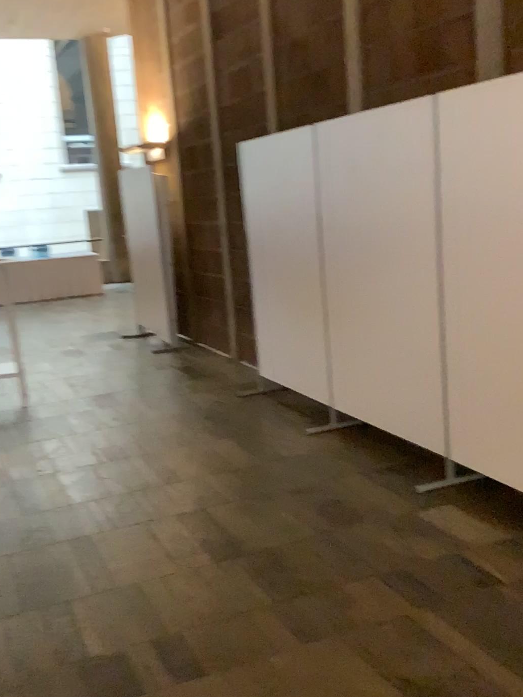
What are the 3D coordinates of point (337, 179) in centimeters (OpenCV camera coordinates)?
(44, -98, 469)

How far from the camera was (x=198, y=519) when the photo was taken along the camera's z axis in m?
3.93

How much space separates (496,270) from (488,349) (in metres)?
0.37

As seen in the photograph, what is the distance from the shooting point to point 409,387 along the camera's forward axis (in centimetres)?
435

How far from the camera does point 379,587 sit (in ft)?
10.3

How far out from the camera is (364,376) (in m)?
4.79

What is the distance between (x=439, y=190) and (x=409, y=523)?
1.56 metres

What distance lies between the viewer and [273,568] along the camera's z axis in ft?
11.0

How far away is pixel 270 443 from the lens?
16.4 ft

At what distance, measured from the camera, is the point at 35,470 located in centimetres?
481

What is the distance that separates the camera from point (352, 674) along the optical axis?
2.59 m

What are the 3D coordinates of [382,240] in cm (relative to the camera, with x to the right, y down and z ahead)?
(65, -58, 434)

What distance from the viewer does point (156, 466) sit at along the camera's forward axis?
4729 mm

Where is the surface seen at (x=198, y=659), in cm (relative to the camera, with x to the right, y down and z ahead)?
(-22, 105, 274)

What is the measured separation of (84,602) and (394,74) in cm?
314
